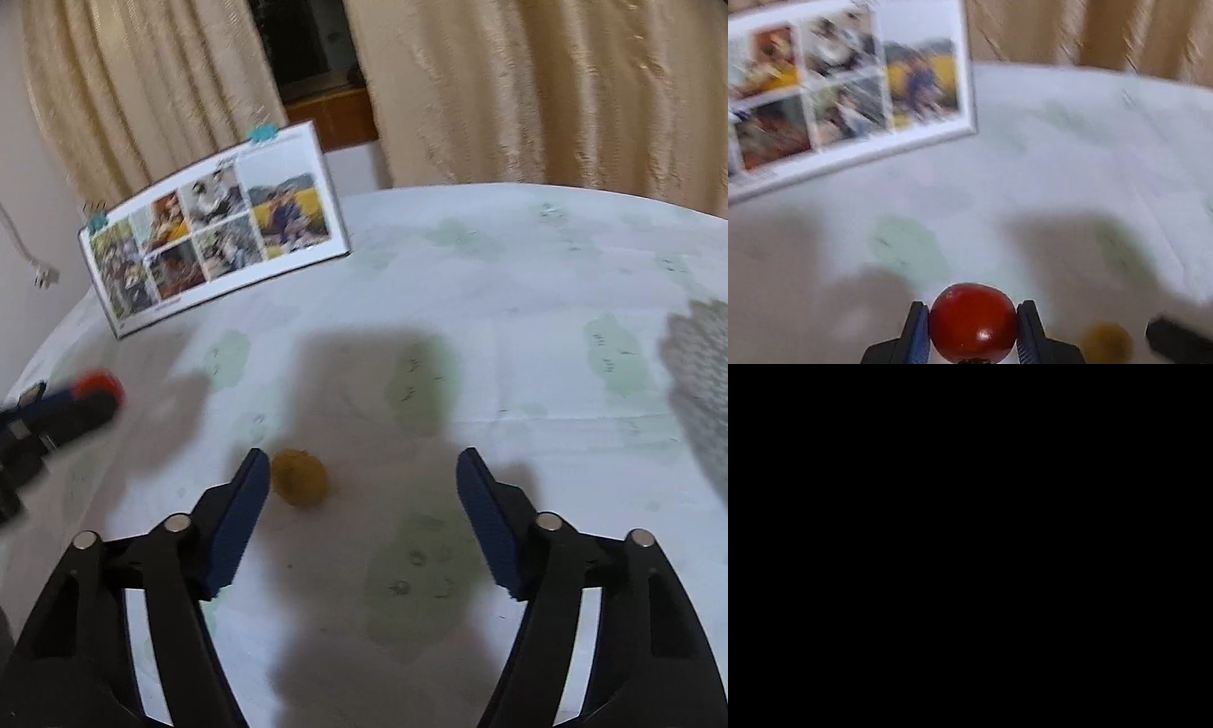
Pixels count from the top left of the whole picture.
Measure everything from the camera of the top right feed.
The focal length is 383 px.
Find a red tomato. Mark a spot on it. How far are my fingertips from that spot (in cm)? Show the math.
Where the fingertips would meet: at (971, 314), depth ≈ 13.1 cm
Red tomato: at (972, 321), depth ≈ 11.5 cm
Forward = object depth − fingertip depth = 11.5 − 13.1 = -1.6 cm
Right of the fingertips ≈ 0.0 cm
Down from the fingertips ≈ -0.2 cm
Total distance = √(forward² + right² + down²) = √((-1.6)² + 0.0² + (-0.2)²) = 1.6 cm
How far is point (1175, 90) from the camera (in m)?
0.47
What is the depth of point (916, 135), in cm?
32.9
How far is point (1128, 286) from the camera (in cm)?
23.5
